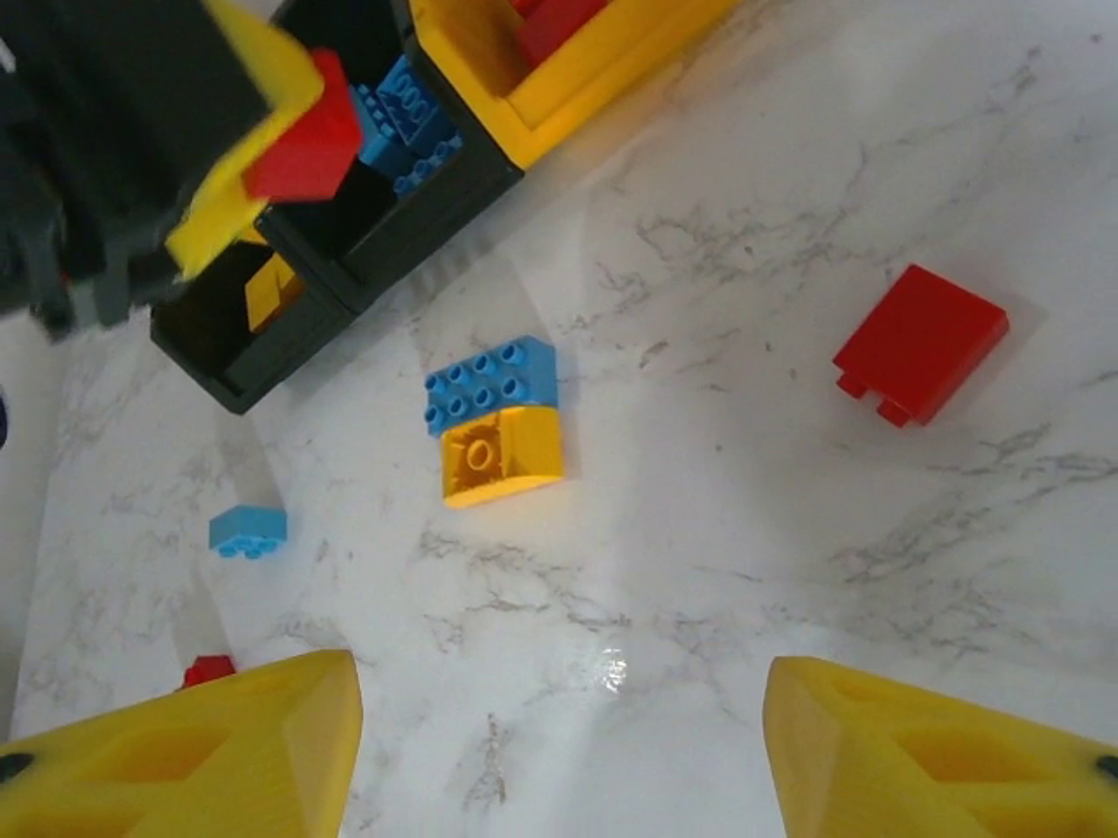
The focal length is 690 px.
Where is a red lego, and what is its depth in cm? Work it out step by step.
Position in the image: (930, 330)
Endpoints: (881, 393), (965, 290)
Size in the image = sqrt((965 - 881)**2 + (393 - 290)**2) = 133 px
Real size ~ 3.7 cm
Depth = focal length * real size / size in the image = 690 * 3.7 / 133 = 19.2 cm
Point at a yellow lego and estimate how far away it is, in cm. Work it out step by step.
Position in the image: (507, 453)
Endpoints: (489, 415), (511, 492)
Size in the image = sqrt((511 - 489)**2 + (492 - 415)**2) = 80 px
Real size ~ 3.6 cm
Depth = focal length * real size / size in the image = 690 * 3.6 / 80 = 31.1 cm
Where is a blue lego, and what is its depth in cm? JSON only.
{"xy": [514, 374], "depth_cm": 29.7}
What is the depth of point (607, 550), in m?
0.273
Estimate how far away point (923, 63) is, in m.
0.238
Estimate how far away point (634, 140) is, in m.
0.311
